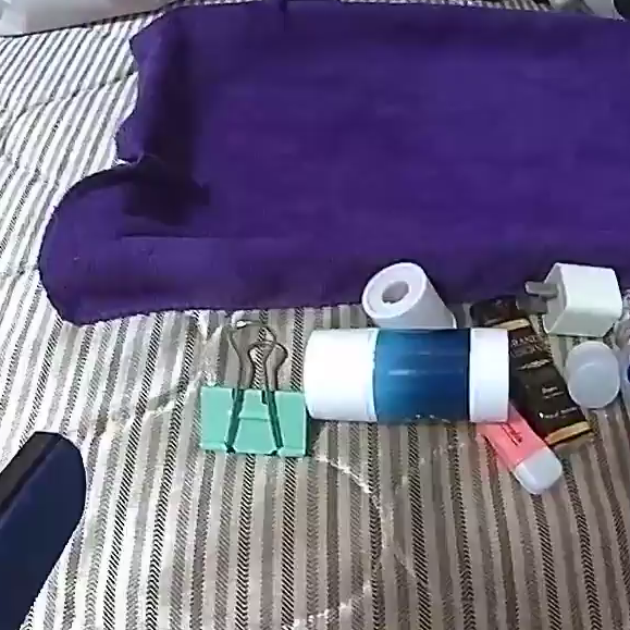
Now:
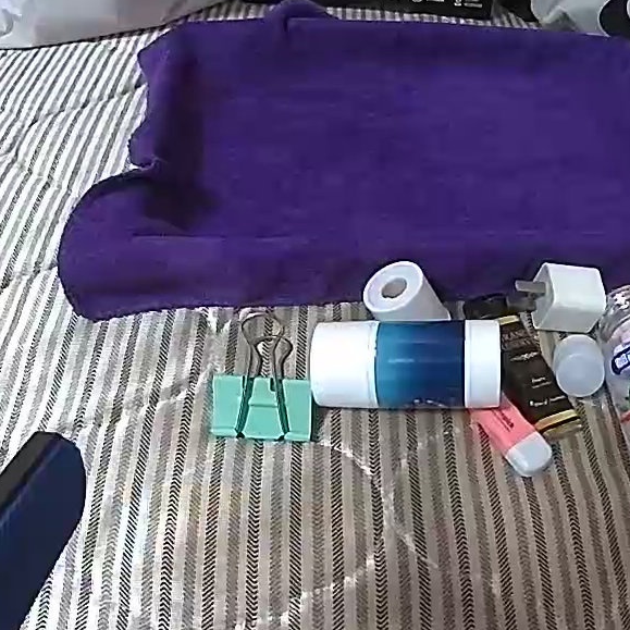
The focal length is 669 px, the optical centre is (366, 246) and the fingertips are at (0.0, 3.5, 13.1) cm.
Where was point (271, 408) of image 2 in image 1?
[263, 422]
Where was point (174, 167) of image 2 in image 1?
[165, 161]
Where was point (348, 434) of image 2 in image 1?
[346, 449]
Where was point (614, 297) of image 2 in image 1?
out of view
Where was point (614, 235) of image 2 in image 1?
out of view
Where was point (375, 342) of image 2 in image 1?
[375, 351]
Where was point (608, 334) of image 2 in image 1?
[624, 340]
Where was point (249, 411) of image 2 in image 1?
[240, 425]
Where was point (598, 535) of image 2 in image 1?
[610, 557]
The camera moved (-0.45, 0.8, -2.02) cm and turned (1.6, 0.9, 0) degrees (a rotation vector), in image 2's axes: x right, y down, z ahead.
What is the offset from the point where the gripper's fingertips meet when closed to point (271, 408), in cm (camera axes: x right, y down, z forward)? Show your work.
In image 1: (263, 422)
Lens distortion: small
Corrected for the turn = (263, 422) rotated by (-1.6, -0.9, 0) degrees = (251, 443)
Disparity in y = 443 - 408 = 35 px
Pixels from centre = 443 - 246 = 197 px
Depth = (focal length * move down - pixels from centre * move ahead) / disparity = (669 * 0.8 - 197 * (-2.02)) / 35 = (535.2 - (-397.94)) / 35 = 933.14 / 35 = 26.7 cm
Right of the camera ≈ -3.9 cm
Down from the camera ≈ 6.6 cm
Offset = (right, down, depth) - fingertips = (-3.9, 6.6, 26.7) - (0.0, 3.5, 13.1) = (-3.9, 3.1, 13.6) cm
If I closed now, would that point be between the fingertips? no
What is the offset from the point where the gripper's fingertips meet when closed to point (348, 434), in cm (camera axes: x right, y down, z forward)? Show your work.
In image 1: (346, 449)
Lens distortion: small
Corrected for the turn = (346, 449) rotated by (-1.6, -0.9, 0) degrees = (335, 470)
Disparity in y = 470 - 434 = 36 px
Pixels from centre = 470 - 246 = 224 px
Depth = (focal length * move down - pixels from centre * move ahead) / disparity = (669 * 0.8 - 224 * (-2.02)) / 36 = (535.2 - (-452.48)) / 36 = 987.68 / 36 = 27.4 cm
Right of the camera ≈ -0.8 cm
Down from the camera ≈ 7.9 cm
Offset = (right, down, depth) - fingertips = (-0.8, 7.9, 27.4) - (0.0, 3.5, 13.1) = (-0.8, 4.4, 14.3) cm
If I closed now, would that point be between the fingertips? no
